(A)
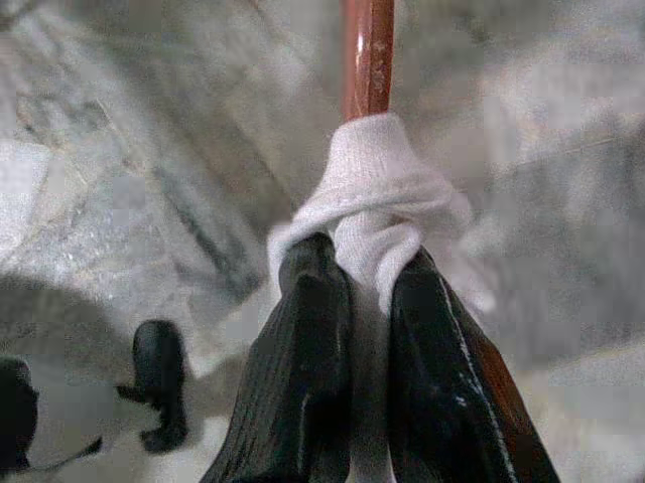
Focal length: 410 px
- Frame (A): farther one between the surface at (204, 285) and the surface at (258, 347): the surface at (204, 285)
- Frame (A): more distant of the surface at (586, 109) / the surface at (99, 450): the surface at (586, 109)
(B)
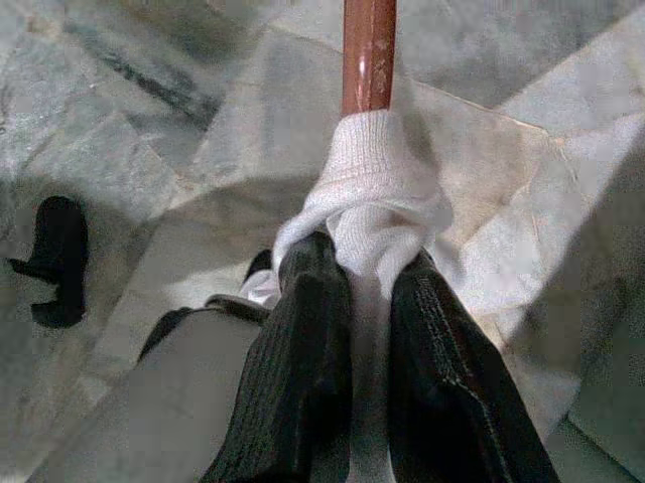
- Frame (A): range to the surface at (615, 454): 0.626 meters
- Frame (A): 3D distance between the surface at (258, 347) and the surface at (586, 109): 0.782 meters
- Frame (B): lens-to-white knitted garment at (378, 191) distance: 0.082 meters
